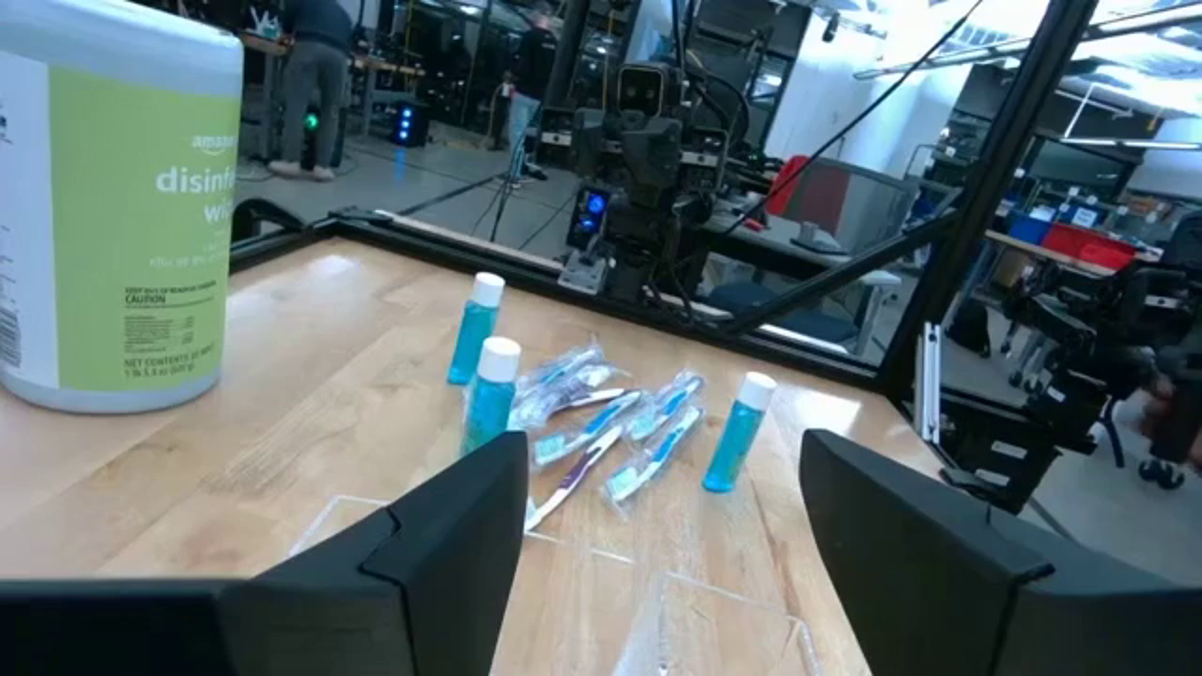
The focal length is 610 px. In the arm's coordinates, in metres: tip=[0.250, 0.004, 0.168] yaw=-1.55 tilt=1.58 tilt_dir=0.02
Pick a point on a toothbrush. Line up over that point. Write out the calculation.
Toothbrush: pixel (590, 459)
Going straight down, the gripper lands: below the picture
Offset right in the picture ≈ 0.023 m
Offset up in the picture ≈ 0.292 m
Picture right, in the arm's axes = (cos(yaw), sin(yaw)) = (cos(-1.55), sin(-1.55)) = (0.021, -1.000)
Picture up, in the arm's axes = (-sin(yaw), cos(yaw)) = (1.000, 0.021)
Move = offset right × picture right + offset up × picture up = 0.023 × (0.021, -1.000) + 0.292 × (1.000, 0.021) = (0.292, -0.017) m
Target = tip + move = (0.250, 0.004) + (0.292, -0.017) = (0.542, -0.013) m
Length of the move = √(0.292² + (-0.017)²) = 0.292 m
Lined up before moving (within 0.02 m)? 0.292 ≥ 0.02, so no
